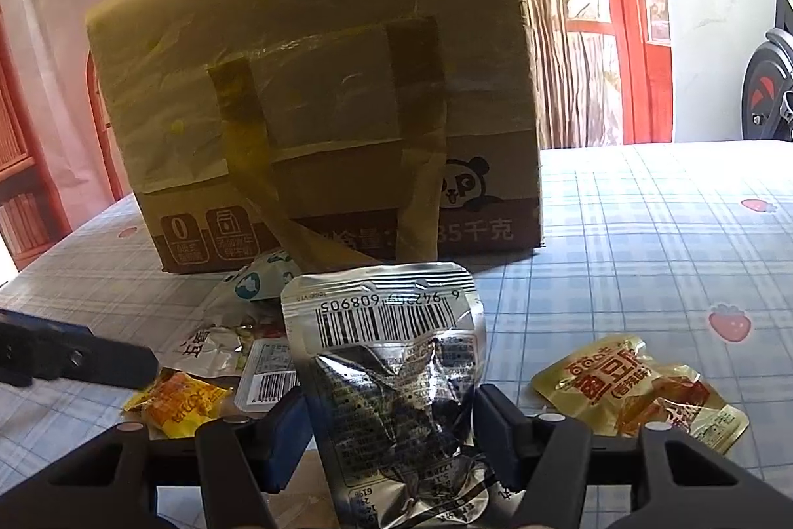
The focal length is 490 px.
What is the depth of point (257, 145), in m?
0.294
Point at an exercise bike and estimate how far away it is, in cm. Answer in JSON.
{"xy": [790, 97], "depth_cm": 66.9}
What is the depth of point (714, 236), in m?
0.276
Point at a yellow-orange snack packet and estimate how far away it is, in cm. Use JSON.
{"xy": [611, 384], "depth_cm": 18.9}
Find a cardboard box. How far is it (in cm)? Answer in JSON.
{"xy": [305, 5], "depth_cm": 24.2}
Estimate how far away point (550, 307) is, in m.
0.255
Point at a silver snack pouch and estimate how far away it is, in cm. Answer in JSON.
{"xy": [386, 343], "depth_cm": 13.0}
